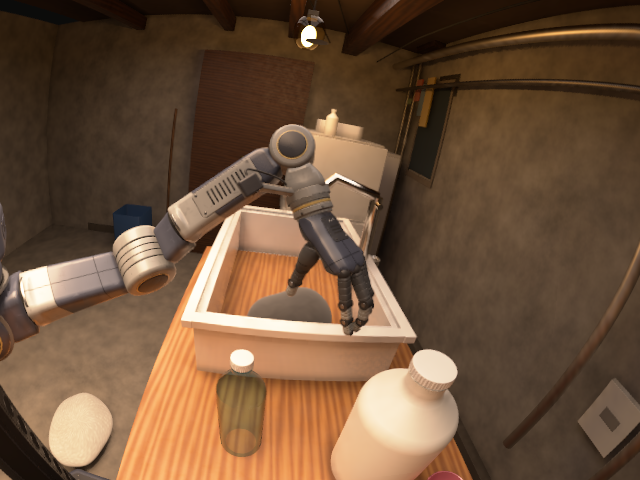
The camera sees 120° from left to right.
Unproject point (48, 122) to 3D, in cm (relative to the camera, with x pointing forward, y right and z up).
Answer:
(243.9, -327.3, 141.6)

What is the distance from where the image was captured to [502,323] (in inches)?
56.12

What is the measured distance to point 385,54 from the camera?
2.729m

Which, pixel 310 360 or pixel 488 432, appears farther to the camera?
pixel 488 432

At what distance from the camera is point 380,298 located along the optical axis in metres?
0.872

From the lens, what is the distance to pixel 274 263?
1.343 metres

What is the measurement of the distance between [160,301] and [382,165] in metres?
2.076

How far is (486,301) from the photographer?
159.2 cm

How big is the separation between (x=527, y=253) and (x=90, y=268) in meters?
1.708

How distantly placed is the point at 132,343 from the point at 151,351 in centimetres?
16.7

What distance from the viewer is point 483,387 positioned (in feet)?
4.761

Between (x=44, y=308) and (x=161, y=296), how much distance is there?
2273 millimetres

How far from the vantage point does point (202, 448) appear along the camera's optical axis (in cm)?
50.8

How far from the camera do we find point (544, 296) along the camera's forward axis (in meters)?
1.166

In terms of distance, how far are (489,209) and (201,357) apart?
5.650 ft

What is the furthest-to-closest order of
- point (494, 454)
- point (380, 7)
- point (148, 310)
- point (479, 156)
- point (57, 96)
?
point (57, 96) > point (148, 310) > point (479, 156) > point (380, 7) > point (494, 454)

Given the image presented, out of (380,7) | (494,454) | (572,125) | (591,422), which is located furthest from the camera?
(380,7)

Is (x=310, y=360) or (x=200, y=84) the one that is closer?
(x=310, y=360)

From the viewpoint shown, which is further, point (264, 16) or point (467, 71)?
point (264, 16)

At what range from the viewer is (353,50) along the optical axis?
2.491 m

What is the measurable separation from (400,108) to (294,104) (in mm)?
1161

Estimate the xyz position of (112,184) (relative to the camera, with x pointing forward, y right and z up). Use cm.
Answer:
(290.0, -238.4, 63.8)

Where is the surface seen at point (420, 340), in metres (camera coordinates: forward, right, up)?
(2.263, 0.806, -0.806)
